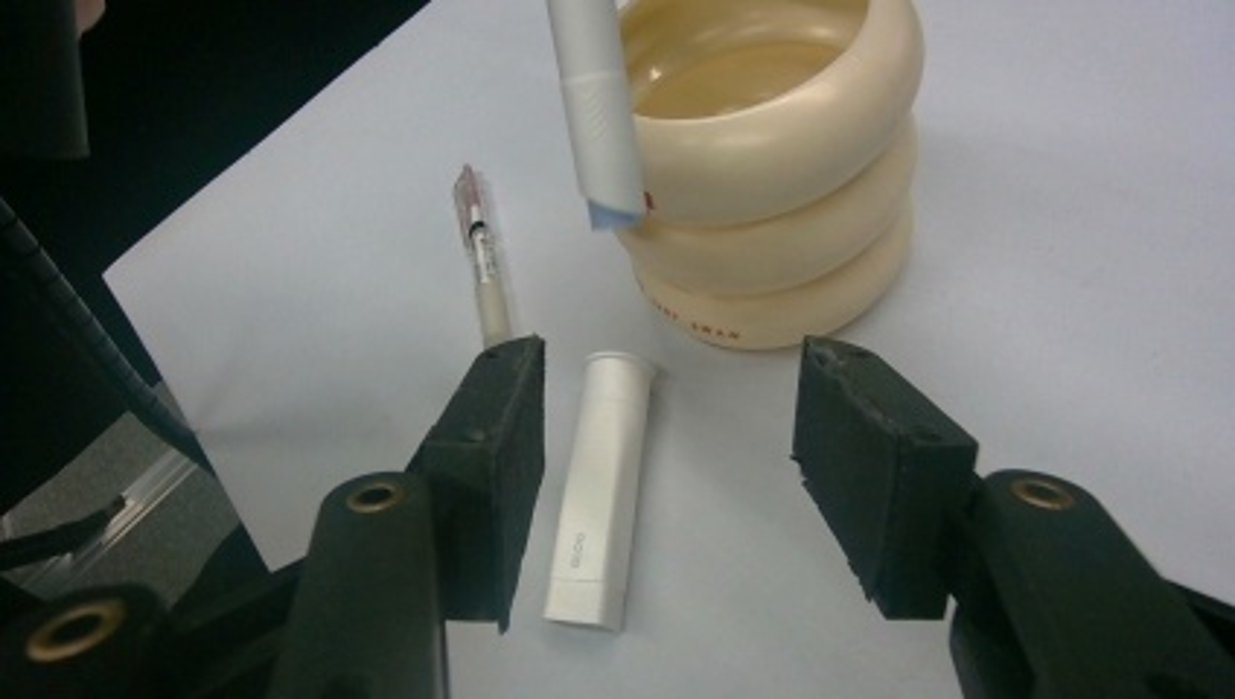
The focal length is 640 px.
Side to side, the width of the white tube @ (584, 601) is about 22mm.
Depth-wise, of the pen and the white tube @ (584, 601), the nearer is the white tube.
The length of the white tube @ (584, 601) is about 87mm.
Measured in 3D, the distance from the white tube @ (584, 601) to the pen @ (470, 199) is 217mm.
